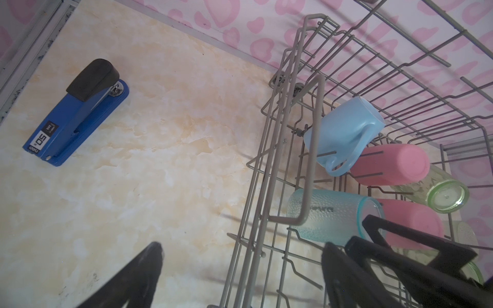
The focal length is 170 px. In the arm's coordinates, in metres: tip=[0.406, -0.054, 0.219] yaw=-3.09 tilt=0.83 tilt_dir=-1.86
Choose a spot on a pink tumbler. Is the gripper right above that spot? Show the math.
Pink tumbler: at (392, 162)
Where the gripper would land: (193, 226)
Gap right in the image: about 0.307 m
Gap up in the image: about 0.092 m
Image right, in the arm's axes = (cos(yaw), sin(yaw)) = (cos(-3.09), sin(-3.09)) = (-0.999, -0.052)
Image up, in the arm's axes = (-sin(yaw), cos(yaw)) = (0.052, -0.999)
Move = gap right * image right + gap up * image up = 0.307 * (-0.999, -0.052) + 0.092 * (0.052, -0.999) = (-0.302, -0.108) m
Target = tip + move = (0.406, -0.054) + (-0.302, -0.108) = (0.104, -0.162) m
Length of the move = sqrt((-0.302)^2 + (-0.108)^2) = 0.321 m
Lined up (within 0.02 m)? 0.321 >= 0.02, so no
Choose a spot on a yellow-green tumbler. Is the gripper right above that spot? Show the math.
Yellow-green tumbler: at (443, 194)
Where the gripper would land: (193, 226)
Gap right in the image: about 0.420 m
Gap up in the image: about 0.044 m
Image right, in the arm's axes = (cos(yaw), sin(yaw)) = (cos(-3.09), sin(-3.09)) = (-0.999, -0.052)
Image up, in the arm's axes = (-sin(yaw), cos(yaw)) = (0.052, -0.999)
Move = gap right * image right + gap up * image up = 0.420 * (-0.999, -0.052) + 0.044 * (0.052, -0.999) = (-0.417, -0.066) m
Target = tip + move = (0.406, -0.054) + (-0.417, -0.066) = (-0.011, -0.120) m
Length of the move = sqrt((-0.417)^2 + (-0.066)^2) = 0.422 m
Lined up (within 0.02 m)? 0.422 >= 0.02, so no
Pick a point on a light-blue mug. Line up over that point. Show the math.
Light-blue mug: at (344, 127)
Where the gripper would land: (193, 226)
Gap right in the image: about 0.204 m
Gap up in the image: about 0.136 m
Image right, in the arm's axes = (cos(yaw), sin(yaw)) = (cos(-3.09), sin(-3.09)) = (-0.999, -0.052)
Image up, in the arm's axes = (-sin(yaw), cos(yaw)) = (0.052, -0.999)
Move = gap right * image right + gap up * image up = 0.204 * (-0.999, -0.052) + 0.136 * (0.052, -0.999) = (-0.197, -0.146) m
Target = tip + move = (0.406, -0.054) + (-0.197, -0.146) = (0.209, -0.200) m
Length of the move = sqrt((-0.197)^2 + (-0.146)^2) = 0.245 m
Lined up before moving (within 0.02 m)? 0.245 >= 0.02, so no
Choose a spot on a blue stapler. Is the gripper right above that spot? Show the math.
Blue stapler: at (77, 112)
Where the gripper would land: (193, 226)
Gap right in the image: about -0.165 m
Gap up in the image: about 0.141 m
Image right, in the arm's axes = (cos(yaw), sin(yaw)) = (cos(-3.09), sin(-3.09)) = (-0.999, -0.052)
Image up, in the arm's axes = (-sin(yaw), cos(yaw)) = (0.052, -0.999)
Move = gap right * image right + gap up * image up = -0.165 * (-0.999, -0.052) + 0.141 * (0.052, -0.999) = (0.172, -0.132) m
Target = tip + move = (0.406, -0.054) + (0.172, -0.132) = (0.578, -0.186) m
Length of the move = sqrt(0.172^2 + (-0.132)^2) = 0.217 m
Lined up (within 0.02 m)? 0.217 >= 0.02, so no
